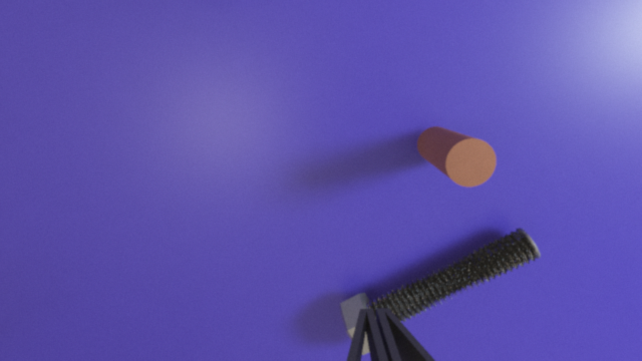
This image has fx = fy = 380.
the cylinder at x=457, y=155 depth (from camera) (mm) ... 156
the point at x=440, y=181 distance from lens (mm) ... 223
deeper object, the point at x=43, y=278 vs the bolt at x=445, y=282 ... point at x=43, y=278
